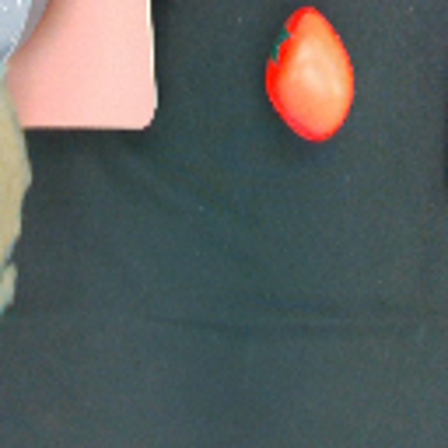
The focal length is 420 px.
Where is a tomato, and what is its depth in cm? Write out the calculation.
Pixel: (309, 71)
Opposite edges: (267, 75), (351, 75)
Span in pixels = 351 - 267 = 84 px
Real span ~ 5.6 cm
Depth = focal length * real span / span in pixels = 420 * 5.6 / 84 = 28.0 cm
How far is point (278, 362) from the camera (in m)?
0.38
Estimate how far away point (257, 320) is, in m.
0.37
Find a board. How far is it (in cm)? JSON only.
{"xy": [78, 71], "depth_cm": 26.9}
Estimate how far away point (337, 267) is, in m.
0.35
